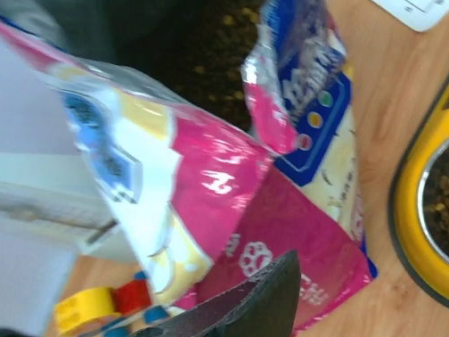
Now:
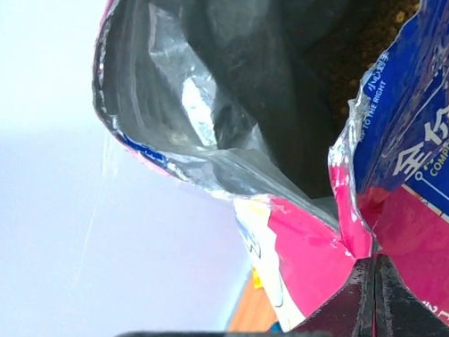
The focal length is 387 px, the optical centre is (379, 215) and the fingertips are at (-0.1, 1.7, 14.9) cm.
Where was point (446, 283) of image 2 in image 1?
[304, 250]
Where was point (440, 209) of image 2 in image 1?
[290, 177]
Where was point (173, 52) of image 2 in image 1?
out of view
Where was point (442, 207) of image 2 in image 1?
[291, 176]
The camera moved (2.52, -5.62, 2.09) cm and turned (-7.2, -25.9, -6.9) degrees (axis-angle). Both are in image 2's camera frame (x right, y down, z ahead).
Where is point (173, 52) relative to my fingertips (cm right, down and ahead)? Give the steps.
In image 1: out of view, so can't triangulate
Depth by eye ≈ 14.9 cm
Right of the camera = (x - centre x) · depth / focal length = (173 - 379) · 14.9 / 387 = -7.9 cm
Down from the camera = (y - centre y) · depth / focal length = (52 - 215) · 14.9 / 387 = -6.3 cm
From the fingertips = (right, down, depth) - fingertips = (-7.9, -6.3, 14.9) - (-0.1, 1.7, 14.9) = (-7.8, -8.0, 0.0) cm
Between the fingers? no
